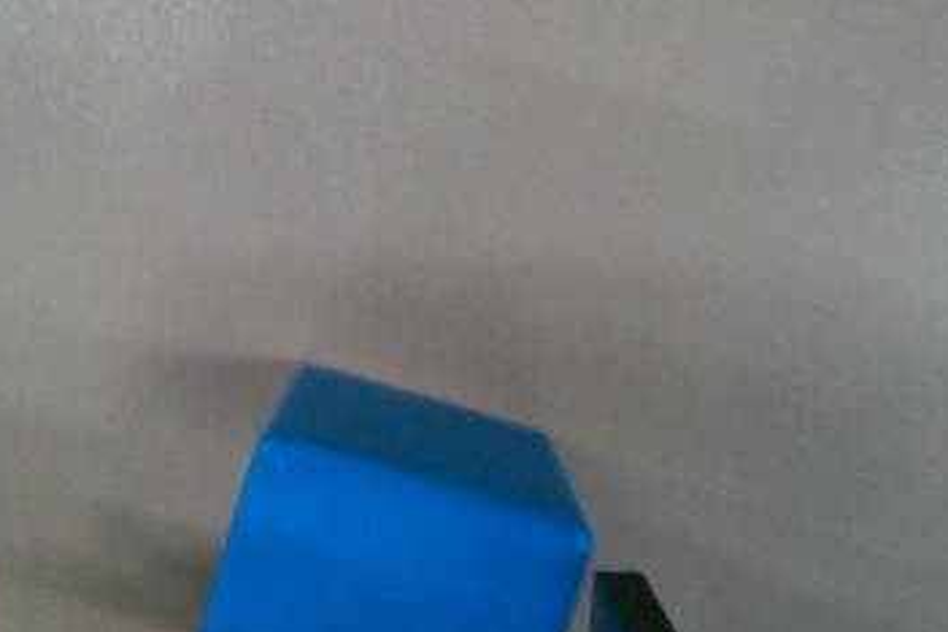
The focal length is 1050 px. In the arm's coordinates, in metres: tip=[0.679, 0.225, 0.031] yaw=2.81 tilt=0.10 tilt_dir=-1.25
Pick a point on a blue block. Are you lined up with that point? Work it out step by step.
Blue block: pixel (382, 598)
Going straight down, the gripper lands at: (297, 598)
Error right in the image ≈ 0.014 m
Error up in the image ≈ 0.008 m
Image right, in the arm's axes = (cos(yaw), sin(yaw)) = (cos(2.81), sin(2.81)) = (-0.946, 0.326)
Image up, in the arm's axes = (-sin(yaw), cos(yaw)) = (-0.326, -0.946)
Move = error right × image right + error up × image up = 0.014 × (-0.946, 0.326) + 0.008 × (-0.326, -0.946) = (-0.016, -0.003) m
Target = tip + move = (0.679, 0.225) + (-0.016, -0.003) = (0.663, 0.222) m
Length of the move = √((-0.016)² + (-0.003)²) = 0.016 m
Lined up (within 0.02 m)? 0.016 < 0.02, so yes
